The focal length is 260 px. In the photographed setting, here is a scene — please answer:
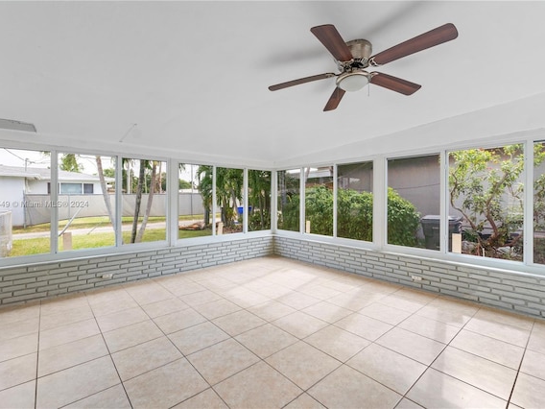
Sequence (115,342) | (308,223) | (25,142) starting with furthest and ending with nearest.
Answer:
(308,223) > (25,142) > (115,342)

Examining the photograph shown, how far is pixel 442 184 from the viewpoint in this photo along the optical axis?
402 cm

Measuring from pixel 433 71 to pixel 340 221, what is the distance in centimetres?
334

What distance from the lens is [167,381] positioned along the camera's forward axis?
207 centimetres

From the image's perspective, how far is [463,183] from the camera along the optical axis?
3.87 meters

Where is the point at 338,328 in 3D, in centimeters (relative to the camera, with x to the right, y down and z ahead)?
(73, 139, 289)

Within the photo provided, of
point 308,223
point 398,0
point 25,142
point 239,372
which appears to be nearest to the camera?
point 398,0

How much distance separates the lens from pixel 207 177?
570 cm

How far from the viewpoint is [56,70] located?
224 cm

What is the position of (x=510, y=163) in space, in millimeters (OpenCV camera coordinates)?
(3211, -548, 3478)

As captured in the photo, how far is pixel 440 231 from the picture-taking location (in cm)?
402

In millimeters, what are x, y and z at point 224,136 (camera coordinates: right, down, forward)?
(-833, -1163, 4446)

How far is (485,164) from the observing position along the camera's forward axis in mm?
3697

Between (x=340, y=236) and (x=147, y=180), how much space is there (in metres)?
3.99

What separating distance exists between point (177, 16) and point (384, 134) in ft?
11.9

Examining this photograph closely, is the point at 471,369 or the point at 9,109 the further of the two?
the point at 9,109

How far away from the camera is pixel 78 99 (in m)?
2.81

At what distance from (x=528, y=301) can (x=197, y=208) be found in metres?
5.42

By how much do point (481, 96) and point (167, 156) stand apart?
15.8 ft

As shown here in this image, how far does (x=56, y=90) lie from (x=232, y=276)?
359cm

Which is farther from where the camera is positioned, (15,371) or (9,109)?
(9,109)

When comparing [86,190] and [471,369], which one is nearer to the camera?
[471,369]

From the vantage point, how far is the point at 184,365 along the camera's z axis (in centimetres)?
227
